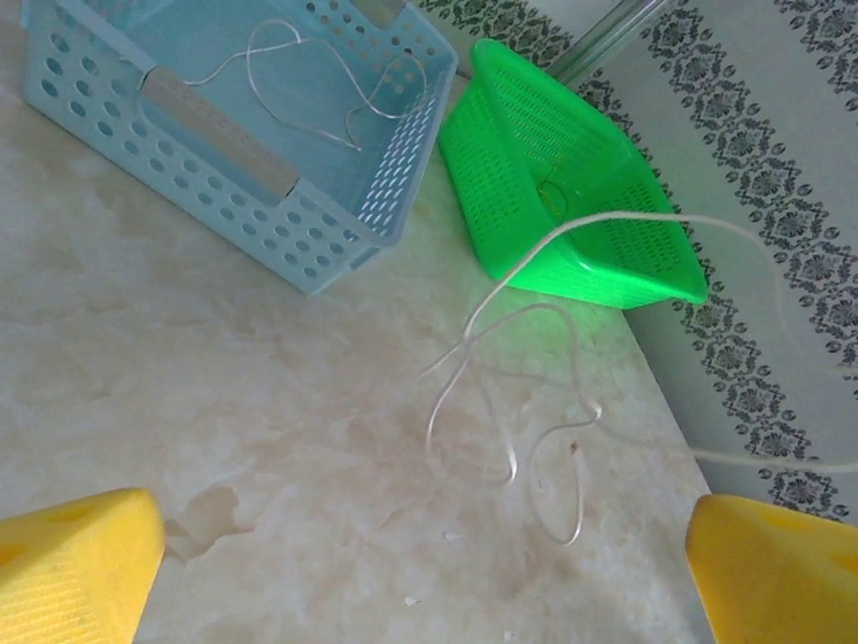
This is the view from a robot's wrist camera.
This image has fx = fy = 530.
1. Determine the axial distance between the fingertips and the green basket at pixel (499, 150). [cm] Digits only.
41.4
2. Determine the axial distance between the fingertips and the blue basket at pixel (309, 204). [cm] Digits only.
21.5
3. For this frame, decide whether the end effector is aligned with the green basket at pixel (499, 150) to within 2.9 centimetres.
No
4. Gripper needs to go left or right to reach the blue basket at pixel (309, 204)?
left
